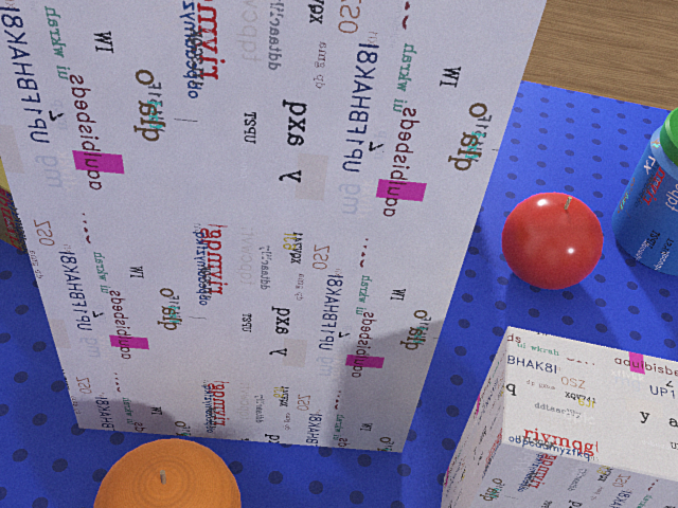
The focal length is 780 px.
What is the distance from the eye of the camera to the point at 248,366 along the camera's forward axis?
0.41 meters

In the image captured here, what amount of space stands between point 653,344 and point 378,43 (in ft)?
1.24

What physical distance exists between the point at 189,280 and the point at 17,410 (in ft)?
0.60

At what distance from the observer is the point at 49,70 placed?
0.28 m

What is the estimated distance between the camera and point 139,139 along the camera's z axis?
0.981ft

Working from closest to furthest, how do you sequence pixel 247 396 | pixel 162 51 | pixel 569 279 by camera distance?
pixel 162 51 → pixel 247 396 → pixel 569 279

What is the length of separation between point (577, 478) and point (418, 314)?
10.2 centimetres

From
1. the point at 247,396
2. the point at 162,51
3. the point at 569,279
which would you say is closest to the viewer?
the point at 162,51

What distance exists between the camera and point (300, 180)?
1.024 feet

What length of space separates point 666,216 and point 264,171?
36.4 centimetres

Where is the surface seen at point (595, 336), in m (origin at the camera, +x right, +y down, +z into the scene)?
(0.181, 0.058, 0.549)

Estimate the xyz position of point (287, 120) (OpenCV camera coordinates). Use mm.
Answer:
(-19, -50, 290)

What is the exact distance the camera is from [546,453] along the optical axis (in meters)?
0.31

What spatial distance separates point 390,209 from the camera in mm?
322

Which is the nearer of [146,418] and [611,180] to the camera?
[146,418]

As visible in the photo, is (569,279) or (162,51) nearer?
(162,51)

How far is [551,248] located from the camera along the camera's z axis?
53.0 centimetres

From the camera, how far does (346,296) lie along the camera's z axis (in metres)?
0.36

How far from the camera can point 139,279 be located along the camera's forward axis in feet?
1.18

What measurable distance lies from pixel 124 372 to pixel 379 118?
8.48 inches

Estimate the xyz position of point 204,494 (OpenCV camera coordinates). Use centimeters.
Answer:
(-6.5, 11.6, 37.6)

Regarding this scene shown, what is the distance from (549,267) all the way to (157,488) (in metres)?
0.30

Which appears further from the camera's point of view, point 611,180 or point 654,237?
point 611,180
